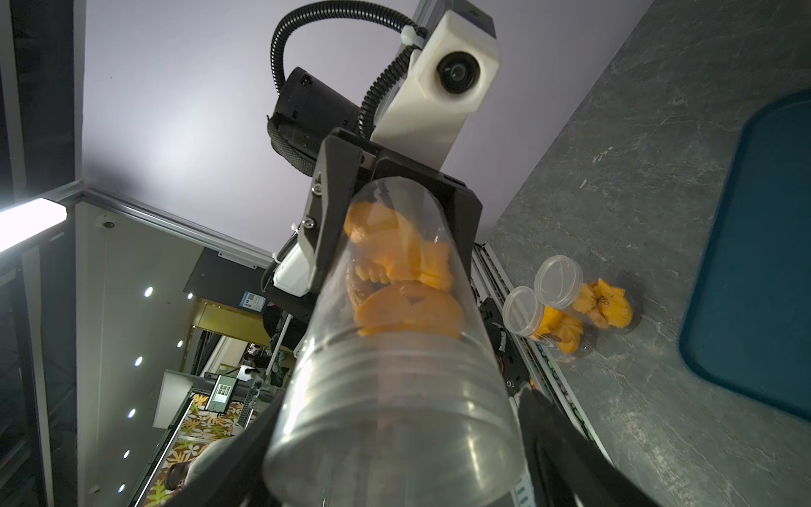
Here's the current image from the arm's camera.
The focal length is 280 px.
> Which way is the blue tray at (744, 339) from the fingertips, left or right, and how far?
About 33.0 centimeters to the right, I think.
> Which way is the lid at (559, 279) from the fingertips, left or right, and how far?
About 18.8 centimeters to the right, I think.
> What advance is still needed to bring the fingertips level with the blue tray at (744, 339)?
About 15.2 centimeters, forward only.
> Advance the TCP 13 centimeters along its approach direction: would it remain short of the lid at (559, 279)? Answer yes or no.
Yes.
